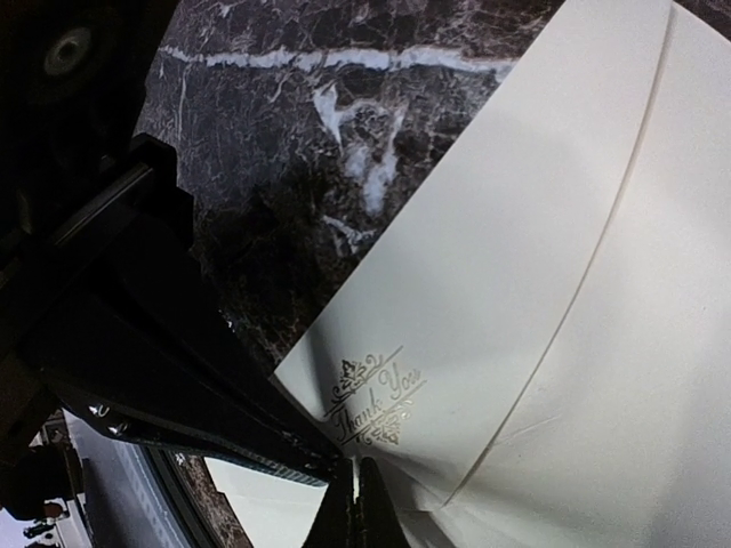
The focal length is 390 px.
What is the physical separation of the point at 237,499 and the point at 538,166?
16.4 centimetres

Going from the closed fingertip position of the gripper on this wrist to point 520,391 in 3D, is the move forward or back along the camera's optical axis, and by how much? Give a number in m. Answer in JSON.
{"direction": "back", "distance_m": 0.024}

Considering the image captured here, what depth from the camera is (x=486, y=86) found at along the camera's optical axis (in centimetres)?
7.3

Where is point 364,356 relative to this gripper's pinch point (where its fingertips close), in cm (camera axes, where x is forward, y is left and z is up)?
(0.2, -0.2, 3.2)

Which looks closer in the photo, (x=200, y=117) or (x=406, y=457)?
(x=406, y=457)

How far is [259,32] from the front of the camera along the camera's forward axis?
4.87 inches

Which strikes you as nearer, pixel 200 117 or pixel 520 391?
pixel 520 391

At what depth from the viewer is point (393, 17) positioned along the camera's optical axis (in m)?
0.086

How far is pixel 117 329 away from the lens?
0.072 metres

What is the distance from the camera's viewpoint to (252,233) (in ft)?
0.415

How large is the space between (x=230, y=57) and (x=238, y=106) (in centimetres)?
2.7

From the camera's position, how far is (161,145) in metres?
0.105

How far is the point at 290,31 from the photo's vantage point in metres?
0.112

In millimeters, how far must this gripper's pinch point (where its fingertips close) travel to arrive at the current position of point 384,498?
23

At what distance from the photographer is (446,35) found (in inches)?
3.05

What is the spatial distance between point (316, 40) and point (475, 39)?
0.053 meters

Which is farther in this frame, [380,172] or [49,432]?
[49,432]

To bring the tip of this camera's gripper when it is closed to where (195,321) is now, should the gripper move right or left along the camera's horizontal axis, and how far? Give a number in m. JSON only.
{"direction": "left", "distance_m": 0.037}

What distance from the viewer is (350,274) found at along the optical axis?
99mm

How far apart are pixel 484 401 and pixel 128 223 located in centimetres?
9.0

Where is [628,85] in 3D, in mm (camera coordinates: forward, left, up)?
(53, -50, 34)

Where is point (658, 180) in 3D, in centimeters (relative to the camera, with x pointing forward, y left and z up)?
(5.2, -5.2, 1.6)

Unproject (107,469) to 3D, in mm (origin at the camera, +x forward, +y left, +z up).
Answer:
(330, 268, -212)

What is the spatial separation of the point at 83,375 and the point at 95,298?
17 mm

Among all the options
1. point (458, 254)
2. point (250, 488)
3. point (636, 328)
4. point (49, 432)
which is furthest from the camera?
point (49, 432)

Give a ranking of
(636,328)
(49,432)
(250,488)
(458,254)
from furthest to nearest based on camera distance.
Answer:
(49,432) > (250,488) > (458,254) > (636,328)

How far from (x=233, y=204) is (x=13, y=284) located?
0.269ft
